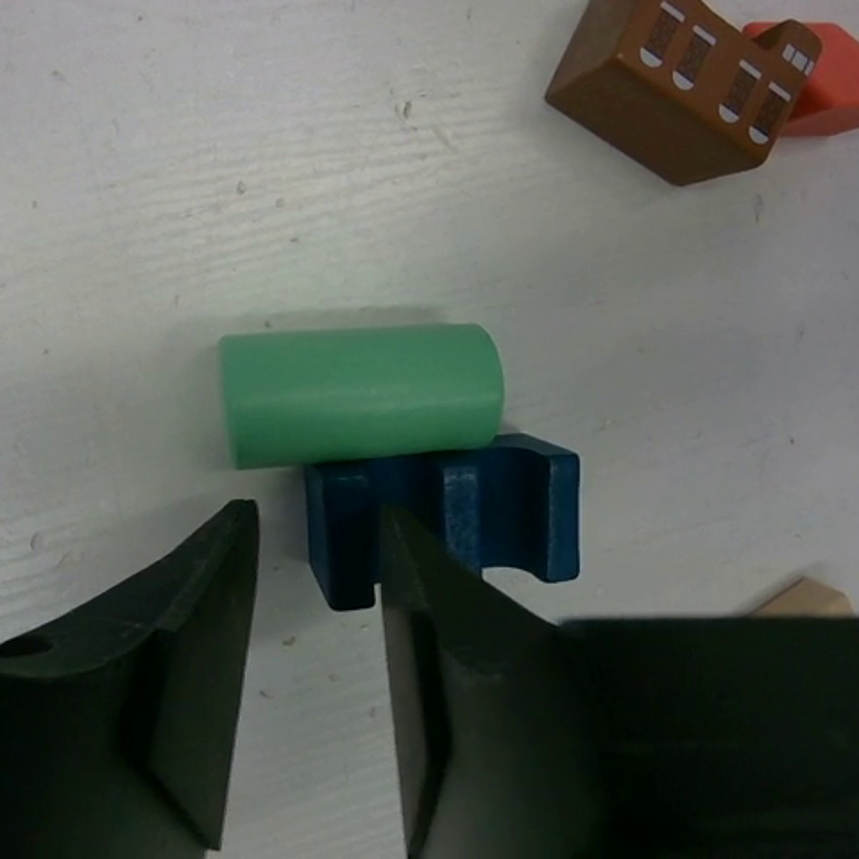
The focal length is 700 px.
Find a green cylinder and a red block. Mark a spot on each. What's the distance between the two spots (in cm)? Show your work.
Green cylinder: pixel (419, 389), depth ≈ 14.7 cm
Red block: pixel (858, 90), depth ≈ 16.3 cm
Gap across the image ≈ 12.7 cm
Depth gap = 16.3 − 14.7 = 1.6 cm
Distance = √(gap across the image² + depth gap²) = √(12.7² + 1.6²) = 12.8 cm
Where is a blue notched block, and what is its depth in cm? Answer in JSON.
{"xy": [500, 501], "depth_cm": 15.6}
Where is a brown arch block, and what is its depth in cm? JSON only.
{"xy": [693, 97], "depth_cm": 14.8}
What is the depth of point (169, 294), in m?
0.16
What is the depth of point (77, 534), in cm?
16.2
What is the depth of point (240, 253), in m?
0.16
